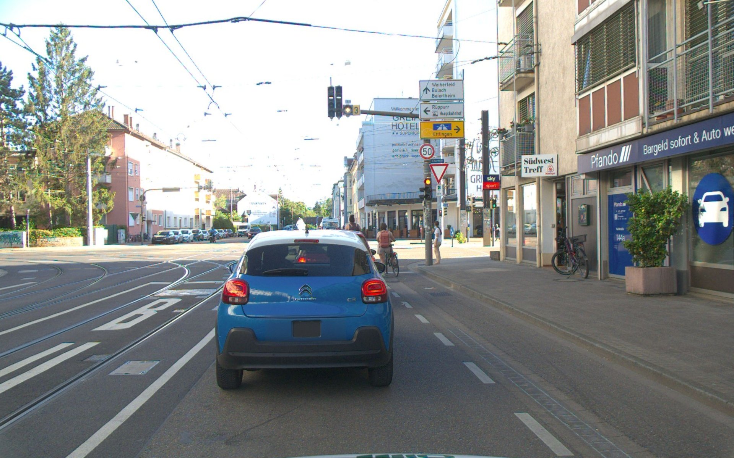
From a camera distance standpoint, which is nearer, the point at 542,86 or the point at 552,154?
the point at 552,154

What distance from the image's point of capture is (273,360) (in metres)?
5.39

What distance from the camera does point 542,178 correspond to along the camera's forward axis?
1880 centimetres

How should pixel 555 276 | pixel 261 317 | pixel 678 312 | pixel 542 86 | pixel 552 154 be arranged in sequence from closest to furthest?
pixel 261 317
pixel 678 312
pixel 555 276
pixel 552 154
pixel 542 86

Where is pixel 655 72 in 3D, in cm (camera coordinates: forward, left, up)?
(1147, -525, 272)

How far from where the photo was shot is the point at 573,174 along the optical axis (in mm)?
16655

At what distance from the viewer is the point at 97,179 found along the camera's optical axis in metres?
67.1

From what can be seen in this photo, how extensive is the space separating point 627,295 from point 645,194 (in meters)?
1.88

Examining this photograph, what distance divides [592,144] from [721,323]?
6406 mm

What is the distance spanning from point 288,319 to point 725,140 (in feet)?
25.5

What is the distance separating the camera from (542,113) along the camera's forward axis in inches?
741

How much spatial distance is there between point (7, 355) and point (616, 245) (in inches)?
486

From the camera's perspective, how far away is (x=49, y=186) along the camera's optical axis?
196ft

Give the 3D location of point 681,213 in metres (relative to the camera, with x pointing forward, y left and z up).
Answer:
(11.11, -5.55, 0.20)

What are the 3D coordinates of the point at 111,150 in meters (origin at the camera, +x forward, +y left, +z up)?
(68.32, 28.96, 7.95)

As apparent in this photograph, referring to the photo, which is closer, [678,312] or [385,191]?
[678,312]

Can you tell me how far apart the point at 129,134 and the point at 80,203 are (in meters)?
12.1

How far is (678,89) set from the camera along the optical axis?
11.6m

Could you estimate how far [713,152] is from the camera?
1136 centimetres

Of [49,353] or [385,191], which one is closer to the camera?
[49,353]

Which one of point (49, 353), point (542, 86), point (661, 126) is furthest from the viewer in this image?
point (542, 86)

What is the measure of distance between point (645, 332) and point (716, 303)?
9.51ft

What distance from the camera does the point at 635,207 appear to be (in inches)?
463
